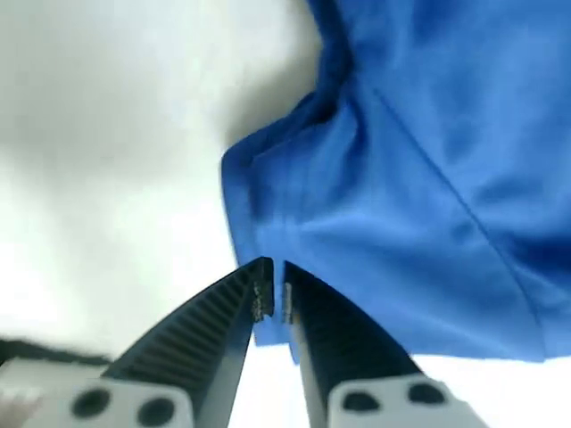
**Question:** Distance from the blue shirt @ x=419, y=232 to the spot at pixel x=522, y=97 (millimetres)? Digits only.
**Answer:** 55

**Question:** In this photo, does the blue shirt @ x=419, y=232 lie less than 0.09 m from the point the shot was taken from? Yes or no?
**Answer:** No

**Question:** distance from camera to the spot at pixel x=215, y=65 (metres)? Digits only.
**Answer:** 0.132

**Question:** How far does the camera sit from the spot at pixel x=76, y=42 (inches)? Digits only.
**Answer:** 5.1

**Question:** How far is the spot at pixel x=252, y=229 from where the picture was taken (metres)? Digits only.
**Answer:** 0.147

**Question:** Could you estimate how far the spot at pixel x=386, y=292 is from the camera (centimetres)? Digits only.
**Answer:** 15.8

